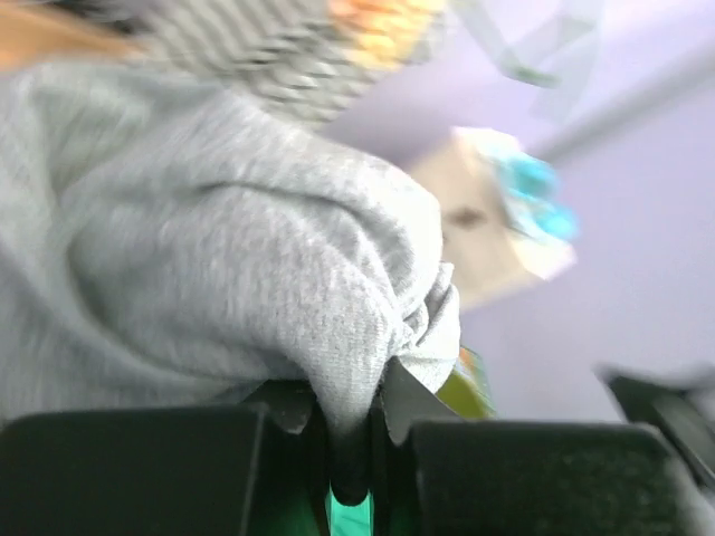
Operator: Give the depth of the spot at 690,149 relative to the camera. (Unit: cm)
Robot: Looks like 82.4 cm.
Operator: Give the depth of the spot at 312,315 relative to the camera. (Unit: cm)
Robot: 7.5 cm from the camera.
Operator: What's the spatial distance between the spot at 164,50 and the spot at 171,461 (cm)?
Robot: That's roughly 37.8 cm.
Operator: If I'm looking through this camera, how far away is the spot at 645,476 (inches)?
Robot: It's roughly 1.2 in from the lens.
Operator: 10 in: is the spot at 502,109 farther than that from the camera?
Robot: yes
